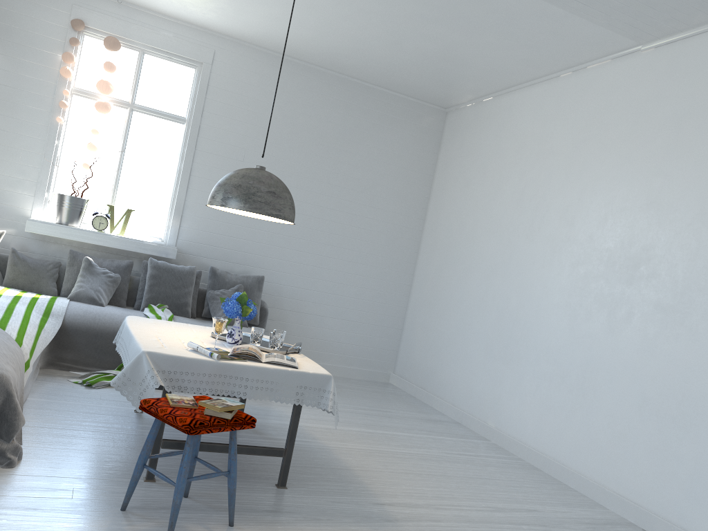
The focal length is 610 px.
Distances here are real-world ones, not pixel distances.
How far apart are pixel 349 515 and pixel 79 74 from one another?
546cm

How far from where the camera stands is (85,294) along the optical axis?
230 inches

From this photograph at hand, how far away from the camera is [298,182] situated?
7426 mm

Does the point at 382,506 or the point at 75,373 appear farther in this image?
the point at 75,373

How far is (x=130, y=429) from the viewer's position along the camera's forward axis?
417 centimetres

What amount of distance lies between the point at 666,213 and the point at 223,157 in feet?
15.3

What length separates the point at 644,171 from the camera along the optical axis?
4.87m

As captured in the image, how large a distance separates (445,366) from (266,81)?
12.8ft

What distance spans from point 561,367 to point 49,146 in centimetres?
552

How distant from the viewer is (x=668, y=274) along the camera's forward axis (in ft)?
14.7

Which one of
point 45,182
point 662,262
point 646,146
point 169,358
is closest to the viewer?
point 169,358

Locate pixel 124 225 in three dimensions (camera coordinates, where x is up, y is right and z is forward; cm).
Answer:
(55, -249, 665)

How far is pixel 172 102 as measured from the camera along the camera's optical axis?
688 cm

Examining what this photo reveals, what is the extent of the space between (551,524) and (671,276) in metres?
1.97

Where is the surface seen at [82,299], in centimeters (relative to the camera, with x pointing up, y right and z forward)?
(-22, -258, 583)

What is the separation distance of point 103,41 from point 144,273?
2.53 m

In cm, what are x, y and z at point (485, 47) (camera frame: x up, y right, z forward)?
(217, 124, 580)

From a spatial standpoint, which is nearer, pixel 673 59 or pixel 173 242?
pixel 673 59

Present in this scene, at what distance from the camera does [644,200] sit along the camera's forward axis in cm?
481

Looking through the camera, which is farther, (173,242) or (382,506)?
(173,242)

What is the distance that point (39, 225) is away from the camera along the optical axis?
6.17m

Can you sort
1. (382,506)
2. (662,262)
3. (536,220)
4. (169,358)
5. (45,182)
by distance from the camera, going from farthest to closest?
(45,182) → (536,220) → (662,262) → (382,506) → (169,358)

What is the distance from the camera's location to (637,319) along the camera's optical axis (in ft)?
15.3
